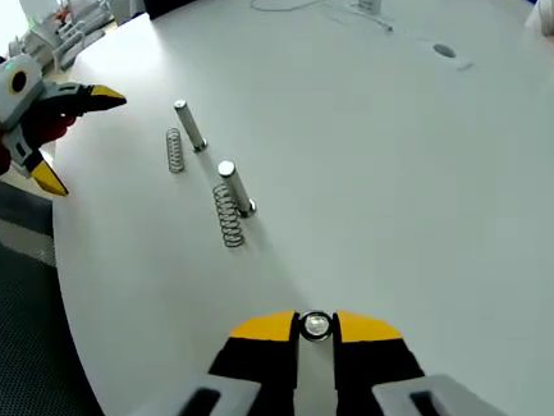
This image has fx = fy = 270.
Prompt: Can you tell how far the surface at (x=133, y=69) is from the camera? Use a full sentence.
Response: The surface at (x=133, y=69) has a depth from the camera of 38 cm.

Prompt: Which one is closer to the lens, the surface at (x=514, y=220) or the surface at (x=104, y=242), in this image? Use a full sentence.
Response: Looking at the surface at (x=514, y=220) and the surface at (x=104, y=242), what sits nearer the lens is the surface at (x=514, y=220).

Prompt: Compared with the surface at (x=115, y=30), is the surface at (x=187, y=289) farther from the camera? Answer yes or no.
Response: no

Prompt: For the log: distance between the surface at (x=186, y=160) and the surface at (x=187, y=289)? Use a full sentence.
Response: Taking depth into account, the surface at (x=186, y=160) and the surface at (x=187, y=289) are 13 cm apart.

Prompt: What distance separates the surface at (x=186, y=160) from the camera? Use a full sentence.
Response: Measured from the camera, the surface at (x=186, y=160) is 26 cm away.

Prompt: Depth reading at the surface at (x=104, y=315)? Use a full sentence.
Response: The surface at (x=104, y=315) appears at a camera distance of 19 cm.

